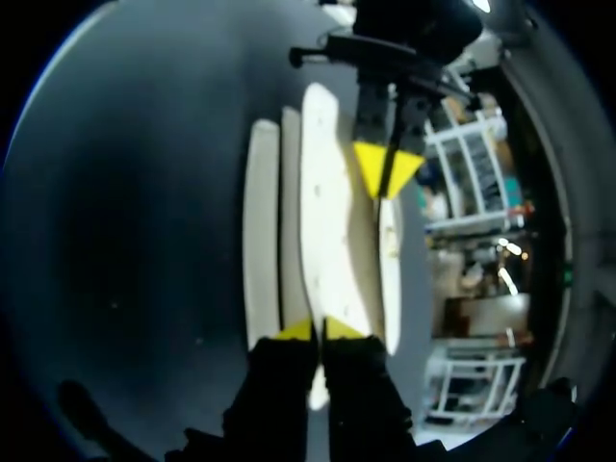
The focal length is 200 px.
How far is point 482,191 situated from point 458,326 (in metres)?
2.77

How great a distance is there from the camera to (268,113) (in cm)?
15.4

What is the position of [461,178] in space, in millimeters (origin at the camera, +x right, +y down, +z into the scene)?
(2023, -852, 2262)

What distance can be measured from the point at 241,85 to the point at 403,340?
1.359 feet

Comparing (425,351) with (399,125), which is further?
(425,351)

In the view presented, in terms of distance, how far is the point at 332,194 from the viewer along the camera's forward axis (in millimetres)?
141

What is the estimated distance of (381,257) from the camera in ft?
0.48

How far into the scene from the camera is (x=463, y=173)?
2.25m

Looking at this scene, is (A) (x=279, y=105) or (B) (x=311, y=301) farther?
(A) (x=279, y=105)

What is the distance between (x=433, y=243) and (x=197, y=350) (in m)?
2.86

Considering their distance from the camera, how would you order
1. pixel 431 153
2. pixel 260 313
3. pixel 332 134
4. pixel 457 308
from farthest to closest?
1. pixel 457 308
2. pixel 431 153
3. pixel 332 134
4. pixel 260 313

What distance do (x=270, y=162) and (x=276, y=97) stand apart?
8.3 centimetres

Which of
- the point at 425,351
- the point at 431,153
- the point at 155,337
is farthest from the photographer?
the point at 431,153

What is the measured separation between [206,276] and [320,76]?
11.55 inches

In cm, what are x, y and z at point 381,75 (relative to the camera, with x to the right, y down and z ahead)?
(4.4, -11.2, 10.1)

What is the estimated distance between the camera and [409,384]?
0.33 meters

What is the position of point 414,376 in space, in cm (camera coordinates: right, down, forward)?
(22.2, 31.5, 35.2)

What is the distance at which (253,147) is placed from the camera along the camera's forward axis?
0.448ft

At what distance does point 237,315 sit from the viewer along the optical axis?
0.380ft

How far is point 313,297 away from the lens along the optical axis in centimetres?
10.3

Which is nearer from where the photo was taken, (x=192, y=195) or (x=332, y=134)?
(x=192, y=195)

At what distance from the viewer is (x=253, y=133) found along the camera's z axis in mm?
139
